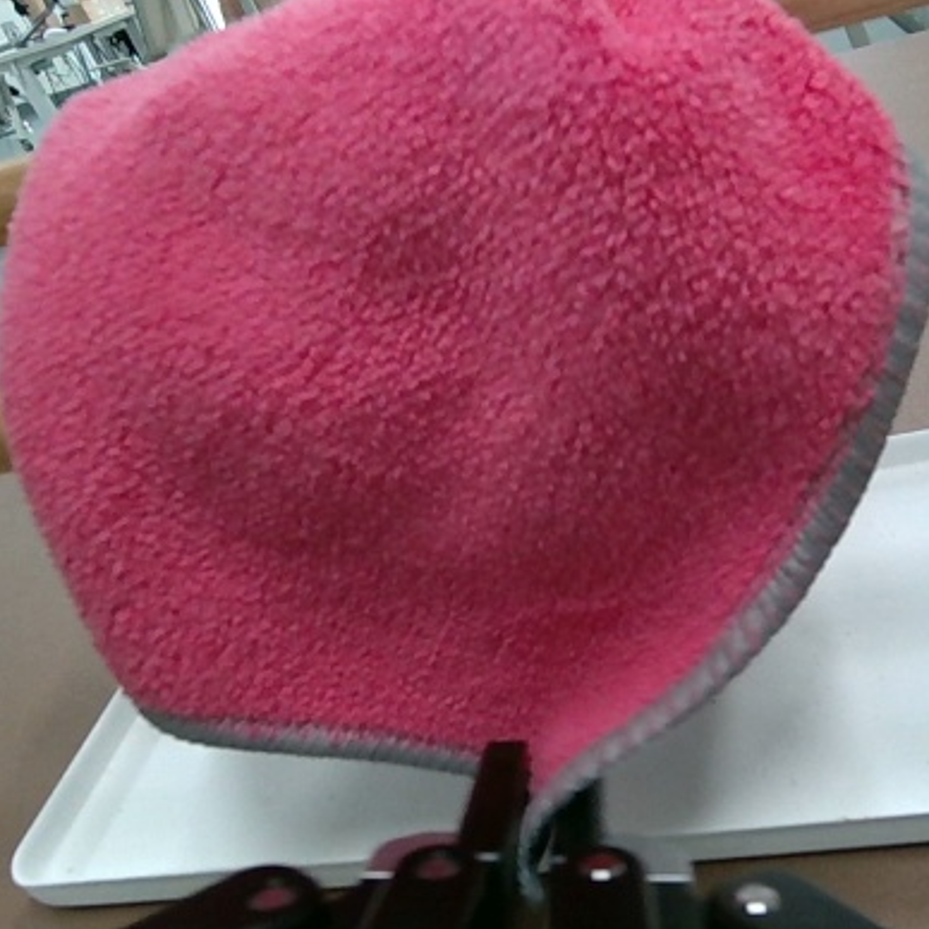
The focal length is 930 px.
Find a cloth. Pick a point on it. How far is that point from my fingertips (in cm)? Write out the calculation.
Where the fingertips would meet: at (538, 797), depth ≈ 16.4 cm
Cloth: at (463, 314), depth ≈ 12.2 cm
Ahead = object depth - fingertip depth = 12.2 - 16.4 = -4.2 cm
Right of the fingertips ≈ -0.7 cm
Down from the fingertips ≈ -7.9 cm
Straight-line distance = sqrt(ahead^2 + right^2 + down^2) = sqrt((-4.2)^2 + (-0.7)^2 + (-7.9)^2) = 9.0 cm
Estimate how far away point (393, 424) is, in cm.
12.5
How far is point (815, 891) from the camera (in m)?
0.112
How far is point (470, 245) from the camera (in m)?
0.119
